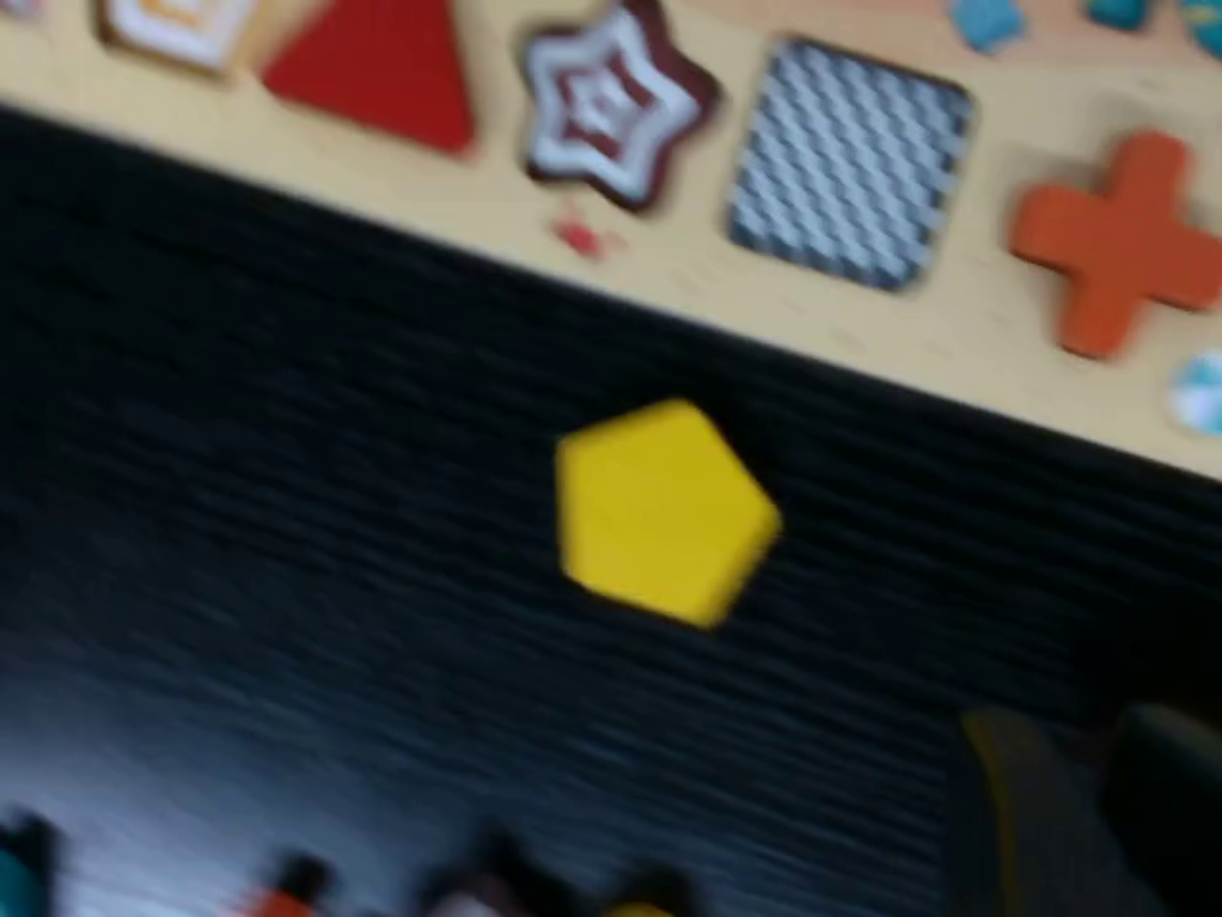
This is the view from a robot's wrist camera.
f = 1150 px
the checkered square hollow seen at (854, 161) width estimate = 0.03m
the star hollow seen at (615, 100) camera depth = 0.19m
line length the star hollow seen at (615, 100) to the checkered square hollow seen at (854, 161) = 0.04m
